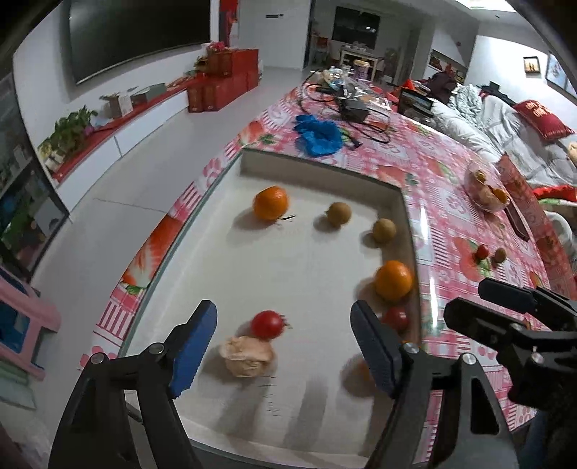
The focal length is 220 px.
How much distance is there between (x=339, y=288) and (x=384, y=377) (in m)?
0.125

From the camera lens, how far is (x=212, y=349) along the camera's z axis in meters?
0.150

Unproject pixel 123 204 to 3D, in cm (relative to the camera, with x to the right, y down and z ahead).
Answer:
(-85.7, -22.7, 94.8)

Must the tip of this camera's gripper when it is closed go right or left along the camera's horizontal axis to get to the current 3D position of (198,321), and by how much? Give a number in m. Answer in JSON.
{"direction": "left", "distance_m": 0.038}

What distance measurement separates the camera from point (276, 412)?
0.126m

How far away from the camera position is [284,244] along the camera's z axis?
0.213 meters

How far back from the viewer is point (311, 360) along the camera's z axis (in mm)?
152

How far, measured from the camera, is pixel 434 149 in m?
0.428

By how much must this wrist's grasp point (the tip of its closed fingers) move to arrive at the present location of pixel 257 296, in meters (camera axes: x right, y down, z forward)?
(-0.021, 0.007, 0.049)

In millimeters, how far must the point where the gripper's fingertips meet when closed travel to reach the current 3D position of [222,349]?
52

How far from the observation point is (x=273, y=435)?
0.376 feet

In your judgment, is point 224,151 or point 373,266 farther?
point 224,151

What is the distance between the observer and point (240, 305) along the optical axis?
174 millimetres

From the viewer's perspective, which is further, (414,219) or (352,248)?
(414,219)

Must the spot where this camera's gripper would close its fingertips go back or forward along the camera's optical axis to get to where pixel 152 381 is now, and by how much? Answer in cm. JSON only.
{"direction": "back", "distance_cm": 7.6}

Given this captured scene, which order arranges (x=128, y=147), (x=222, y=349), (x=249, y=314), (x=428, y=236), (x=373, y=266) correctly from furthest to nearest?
(x=128, y=147)
(x=428, y=236)
(x=373, y=266)
(x=249, y=314)
(x=222, y=349)

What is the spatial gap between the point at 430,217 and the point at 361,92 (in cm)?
81.9

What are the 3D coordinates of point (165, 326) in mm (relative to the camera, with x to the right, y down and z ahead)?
(-96, 66, 156)

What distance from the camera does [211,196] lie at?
0.210 meters

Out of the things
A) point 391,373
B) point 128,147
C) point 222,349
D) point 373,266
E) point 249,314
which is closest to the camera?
point 391,373

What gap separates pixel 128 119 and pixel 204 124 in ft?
2.093

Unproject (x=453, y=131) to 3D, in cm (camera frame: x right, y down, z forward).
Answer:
(142.0, -96.5, 125.0)

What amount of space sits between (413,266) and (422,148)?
40.3 centimetres

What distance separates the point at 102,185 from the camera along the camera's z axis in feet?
3.364

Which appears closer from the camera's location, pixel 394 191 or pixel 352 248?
pixel 352 248

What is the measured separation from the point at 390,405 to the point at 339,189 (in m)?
0.241

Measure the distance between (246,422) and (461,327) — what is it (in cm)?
15.0
